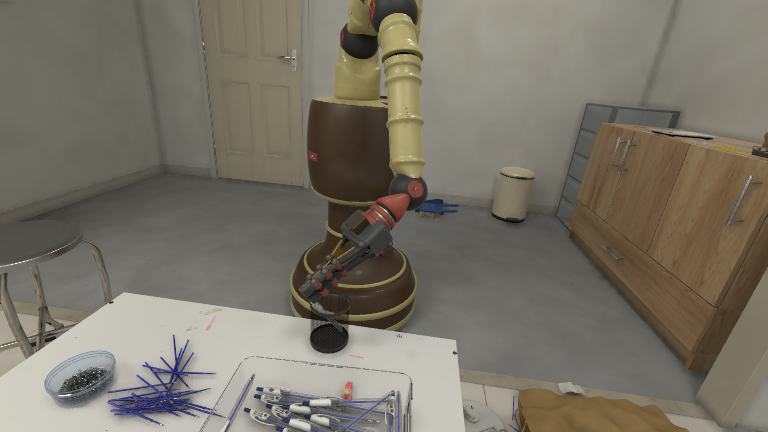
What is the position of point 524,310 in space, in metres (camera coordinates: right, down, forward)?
(0.638, 0.429, 1.564)

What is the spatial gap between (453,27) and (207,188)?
88.30 inches

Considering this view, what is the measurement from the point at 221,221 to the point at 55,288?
0.874 meters

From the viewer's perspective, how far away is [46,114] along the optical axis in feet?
6.847

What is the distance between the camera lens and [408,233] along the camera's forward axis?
7.410 feet

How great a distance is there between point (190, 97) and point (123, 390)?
2833 mm

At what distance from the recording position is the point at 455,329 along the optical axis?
140.7cm

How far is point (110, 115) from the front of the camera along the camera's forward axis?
98.87 inches

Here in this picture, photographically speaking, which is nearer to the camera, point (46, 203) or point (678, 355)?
point (678, 355)

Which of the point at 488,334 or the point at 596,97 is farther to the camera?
the point at 596,97

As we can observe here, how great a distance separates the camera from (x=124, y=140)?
2.653 meters

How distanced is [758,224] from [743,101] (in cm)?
101.8

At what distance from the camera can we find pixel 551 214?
2809 millimetres

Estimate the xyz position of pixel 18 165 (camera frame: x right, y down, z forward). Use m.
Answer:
(-2.094, -0.289, 1.972)

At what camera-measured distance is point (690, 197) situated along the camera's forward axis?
134.7 cm

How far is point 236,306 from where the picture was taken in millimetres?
1439

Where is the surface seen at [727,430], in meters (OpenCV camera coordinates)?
(1.061, 0.662, 1.063)

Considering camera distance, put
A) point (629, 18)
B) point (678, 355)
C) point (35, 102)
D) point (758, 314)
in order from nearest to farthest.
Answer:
point (758, 314), point (678, 355), point (35, 102), point (629, 18)

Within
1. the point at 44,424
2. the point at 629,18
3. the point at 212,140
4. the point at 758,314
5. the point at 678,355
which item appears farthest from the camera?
the point at 212,140

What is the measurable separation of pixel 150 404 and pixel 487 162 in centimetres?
258.5

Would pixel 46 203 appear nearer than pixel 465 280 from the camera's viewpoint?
No

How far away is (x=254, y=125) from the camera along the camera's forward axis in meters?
2.858

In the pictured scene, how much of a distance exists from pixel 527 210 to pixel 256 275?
2159 mm
